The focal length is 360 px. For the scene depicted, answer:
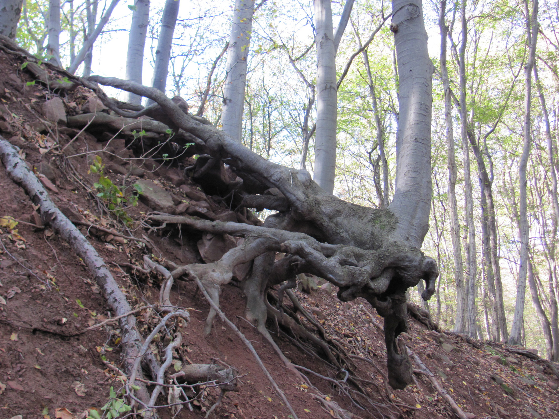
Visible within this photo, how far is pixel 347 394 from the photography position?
3.83m

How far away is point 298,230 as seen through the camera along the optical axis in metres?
4.39

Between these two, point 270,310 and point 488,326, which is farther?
point 488,326

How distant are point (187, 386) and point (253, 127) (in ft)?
56.5

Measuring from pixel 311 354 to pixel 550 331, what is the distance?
1243 centimetres

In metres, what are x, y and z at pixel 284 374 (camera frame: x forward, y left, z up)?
(3.54, -0.05, -1.62)

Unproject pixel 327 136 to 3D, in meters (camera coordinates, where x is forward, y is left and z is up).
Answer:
(6.47, -0.85, 1.30)

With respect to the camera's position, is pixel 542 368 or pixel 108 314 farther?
pixel 542 368

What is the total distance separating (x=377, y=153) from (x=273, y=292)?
16.9 m

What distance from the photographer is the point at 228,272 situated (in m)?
3.55

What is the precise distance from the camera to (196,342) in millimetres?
2996

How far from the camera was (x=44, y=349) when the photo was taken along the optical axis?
6.64 ft

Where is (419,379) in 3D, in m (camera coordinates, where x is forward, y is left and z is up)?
(5.46, -2.11, -2.57)

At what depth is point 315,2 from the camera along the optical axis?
7164 millimetres

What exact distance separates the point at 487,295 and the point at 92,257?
24356 mm

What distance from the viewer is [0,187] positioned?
2881 mm

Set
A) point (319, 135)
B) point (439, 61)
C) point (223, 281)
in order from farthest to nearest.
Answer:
1. point (439, 61)
2. point (319, 135)
3. point (223, 281)

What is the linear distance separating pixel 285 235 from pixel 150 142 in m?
2.56

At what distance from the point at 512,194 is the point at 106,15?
70.2ft

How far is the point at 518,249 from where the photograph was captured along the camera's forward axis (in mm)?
17844

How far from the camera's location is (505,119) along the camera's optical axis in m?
18.2

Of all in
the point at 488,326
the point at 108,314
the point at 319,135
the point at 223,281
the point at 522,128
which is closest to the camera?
the point at 108,314

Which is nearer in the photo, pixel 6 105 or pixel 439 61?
pixel 6 105
